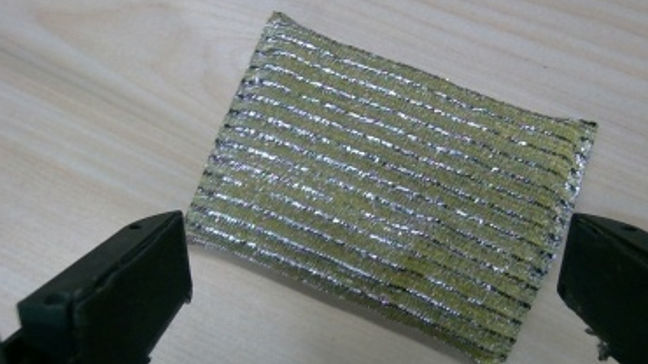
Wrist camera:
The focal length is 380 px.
Give your best guess for how wide the glittery gold sponge is.
=> ~83 millimetres
Give me the range from the camera to the glittery gold sponge.
=> ~127 millimetres
What is the maximum extent of the glittery gold sponge?
=> ~122 millimetres
